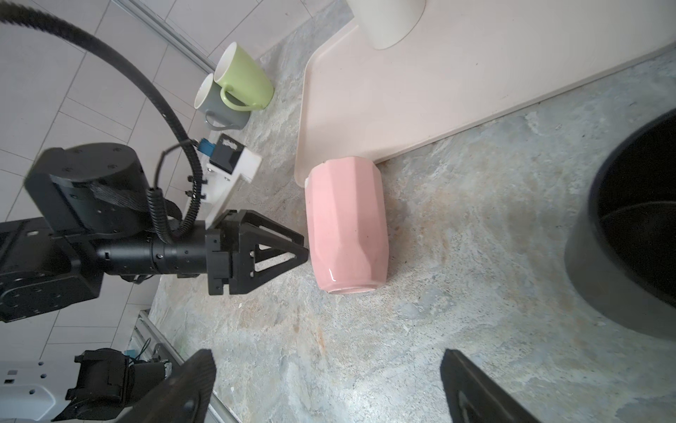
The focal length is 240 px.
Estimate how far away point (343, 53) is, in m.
0.403
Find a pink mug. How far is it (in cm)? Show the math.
Location: (343, 184)
Opposite edges: (308, 229), (386, 221)
Span in the image = √((386 − 308)² + (229 − 221)²) = 78 px
Real span ≈ 7.7 cm
Depth = focal length × real span ÷ span in the image = 240 × 7.7 ÷ 78 = 23.7 cm
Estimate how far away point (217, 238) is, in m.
0.240
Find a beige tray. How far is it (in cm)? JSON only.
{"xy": [487, 56], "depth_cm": 24.2}
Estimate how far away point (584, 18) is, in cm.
19.8
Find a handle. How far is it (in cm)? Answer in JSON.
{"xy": [231, 104], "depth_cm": 49.5}
